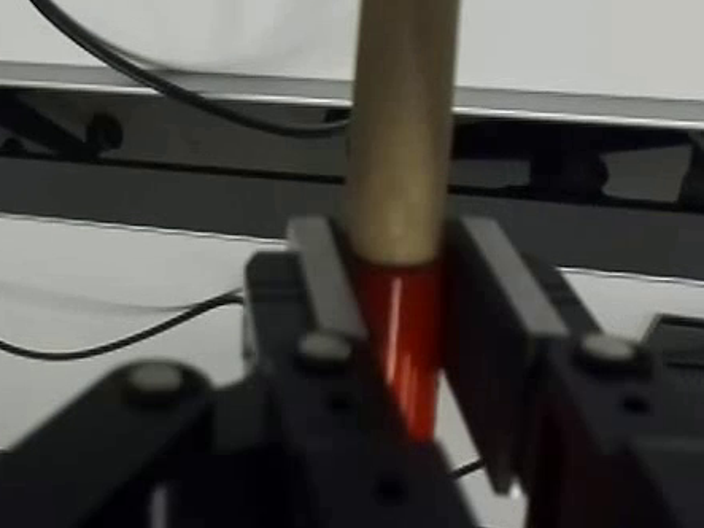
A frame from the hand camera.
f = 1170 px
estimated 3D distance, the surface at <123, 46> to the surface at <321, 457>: 0.467 m
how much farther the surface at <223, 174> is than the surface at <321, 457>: 0.619 m
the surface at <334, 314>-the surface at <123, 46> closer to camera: The surface at <334, 314>
